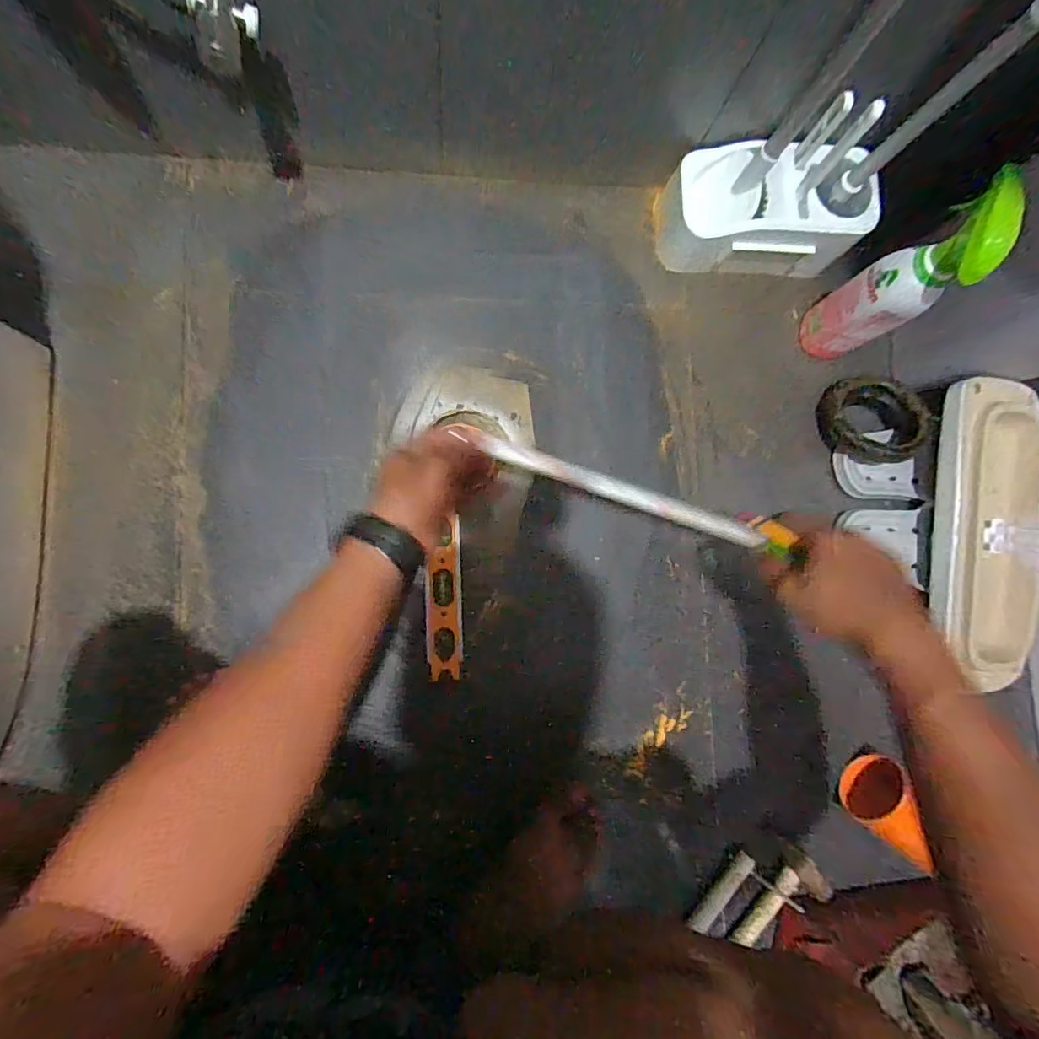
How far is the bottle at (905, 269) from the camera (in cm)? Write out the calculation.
Opposite edges: (803, 352), (1025, 191)
Actual size: about 30.1 cm
Size in pixels = sqrt((1025 - 803)^2 + (352 - 191)^2) = 274 px
Focal length: about 500 px
Depth = focal length * actual size / size in pixels = 500 * 30.1 / 274 = 54.9 cm
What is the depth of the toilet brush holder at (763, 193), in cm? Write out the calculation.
Opposite edges: (653, 205), (880, 204)
Actual size: about 26.4 cm
Size in pixels = sqrt((880 - 653)^2 + (205 - 204)^2) = 227 px
Depth = focal length * actual size / size in pixels = 500 * 26.4 / 227 = 58.1 cm
